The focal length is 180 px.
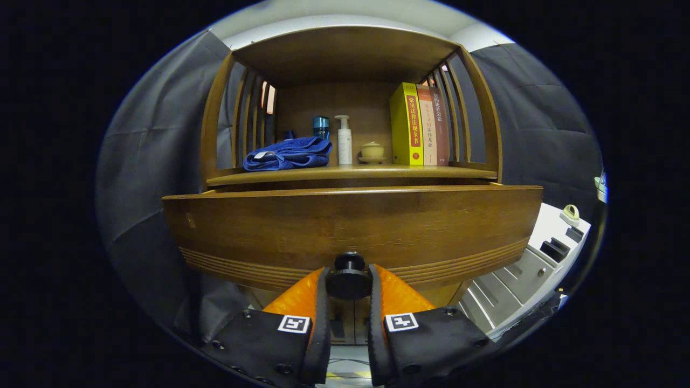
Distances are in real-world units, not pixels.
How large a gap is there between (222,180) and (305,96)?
0.512 metres

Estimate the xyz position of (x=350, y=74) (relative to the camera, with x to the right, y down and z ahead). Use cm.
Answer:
(-0.1, -52.4, 47.3)

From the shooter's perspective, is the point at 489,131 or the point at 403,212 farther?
the point at 489,131

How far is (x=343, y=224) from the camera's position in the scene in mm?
153

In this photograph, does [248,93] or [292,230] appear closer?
[292,230]

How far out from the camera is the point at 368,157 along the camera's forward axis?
0.537m

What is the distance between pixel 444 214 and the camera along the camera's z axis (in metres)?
0.151

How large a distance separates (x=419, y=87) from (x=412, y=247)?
512mm

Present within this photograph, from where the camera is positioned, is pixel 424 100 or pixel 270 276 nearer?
pixel 270 276

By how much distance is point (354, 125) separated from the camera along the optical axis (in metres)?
0.580

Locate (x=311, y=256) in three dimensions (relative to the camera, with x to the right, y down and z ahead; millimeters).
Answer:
(-37, 62, 161)

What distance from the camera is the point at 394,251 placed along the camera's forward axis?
16.0 cm

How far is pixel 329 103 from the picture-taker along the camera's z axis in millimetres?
561

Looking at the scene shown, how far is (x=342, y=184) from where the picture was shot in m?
0.278

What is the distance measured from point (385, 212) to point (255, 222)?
0.122 meters

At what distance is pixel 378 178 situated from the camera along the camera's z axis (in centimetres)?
27.0

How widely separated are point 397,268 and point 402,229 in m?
0.051
